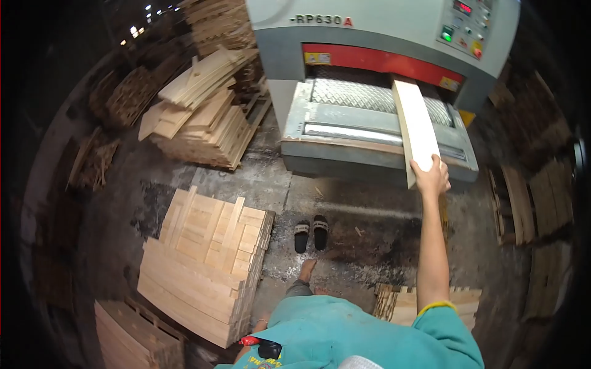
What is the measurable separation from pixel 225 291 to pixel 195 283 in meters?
0.216

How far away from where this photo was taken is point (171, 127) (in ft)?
3.693

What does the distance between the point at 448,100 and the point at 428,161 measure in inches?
23.08

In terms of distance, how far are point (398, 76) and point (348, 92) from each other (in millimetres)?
287

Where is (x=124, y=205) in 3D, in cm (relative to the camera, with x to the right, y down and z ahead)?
(-236.9, 24.8, 176.4)

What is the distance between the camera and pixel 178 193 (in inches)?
51.81

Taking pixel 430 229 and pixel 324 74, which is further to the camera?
pixel 324 74

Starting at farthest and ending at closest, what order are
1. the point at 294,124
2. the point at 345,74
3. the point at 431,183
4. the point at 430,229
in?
the point at 345,74 → the point at 294,124 → the point at 431,183 → the point at 430,229

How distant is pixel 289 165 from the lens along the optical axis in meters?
0.704

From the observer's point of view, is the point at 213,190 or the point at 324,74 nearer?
the point at 324,74

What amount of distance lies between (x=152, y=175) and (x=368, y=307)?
2564 millimetres

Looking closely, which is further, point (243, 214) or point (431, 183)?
point (243, 214)

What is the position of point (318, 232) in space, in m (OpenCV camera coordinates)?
(0.159, 0.345, 1.421)

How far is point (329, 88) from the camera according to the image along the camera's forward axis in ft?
2.319

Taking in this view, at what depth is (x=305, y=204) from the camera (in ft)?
5.075

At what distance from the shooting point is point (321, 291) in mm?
1215

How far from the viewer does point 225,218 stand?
119.7 cm

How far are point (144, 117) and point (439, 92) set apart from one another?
226.0 centimetres

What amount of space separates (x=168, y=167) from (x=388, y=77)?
224.2 cm

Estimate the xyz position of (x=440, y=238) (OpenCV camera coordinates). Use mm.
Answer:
(325, 118, 333)

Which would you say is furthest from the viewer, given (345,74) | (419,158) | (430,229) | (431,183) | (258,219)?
(258,219)

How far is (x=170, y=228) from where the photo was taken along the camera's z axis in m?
1.198

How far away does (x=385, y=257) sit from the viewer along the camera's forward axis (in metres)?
1.275
